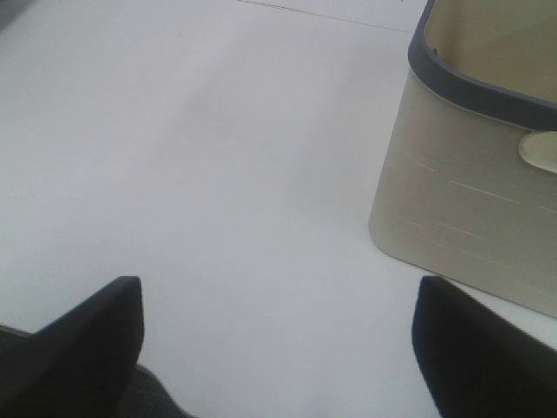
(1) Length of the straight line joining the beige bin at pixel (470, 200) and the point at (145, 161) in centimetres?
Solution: ~33.0 centimetres
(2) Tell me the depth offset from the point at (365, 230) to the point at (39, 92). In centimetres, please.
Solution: ~9.8 centimetres
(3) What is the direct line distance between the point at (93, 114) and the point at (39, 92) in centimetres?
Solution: ~8.1 centimetres
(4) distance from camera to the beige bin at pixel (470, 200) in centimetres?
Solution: ~31.8 centimetres
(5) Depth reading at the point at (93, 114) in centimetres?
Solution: ~51.9 centimetres
